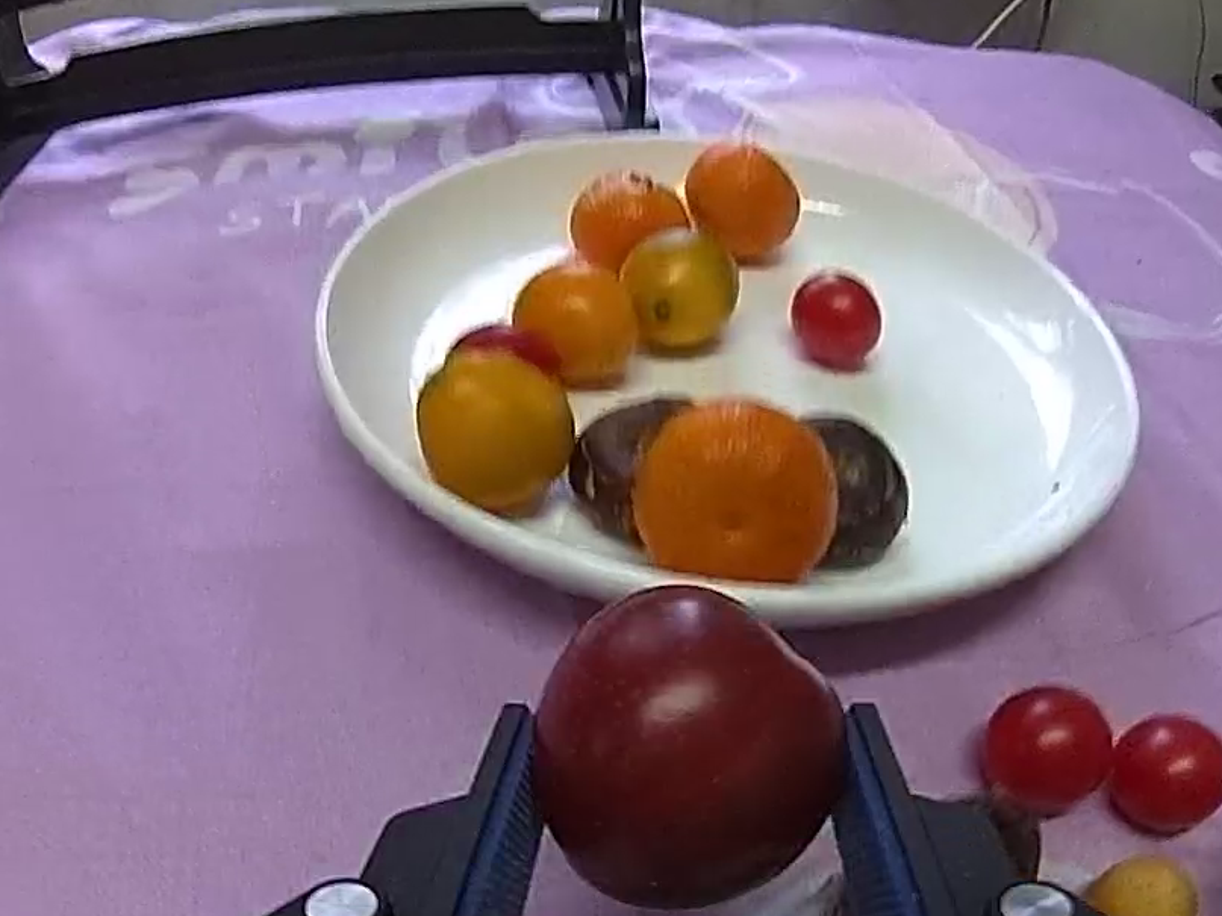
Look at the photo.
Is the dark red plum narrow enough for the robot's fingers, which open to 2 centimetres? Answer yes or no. no
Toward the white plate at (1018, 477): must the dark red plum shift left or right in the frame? right
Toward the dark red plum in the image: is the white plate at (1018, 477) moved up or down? down
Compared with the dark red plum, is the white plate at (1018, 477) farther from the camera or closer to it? farther
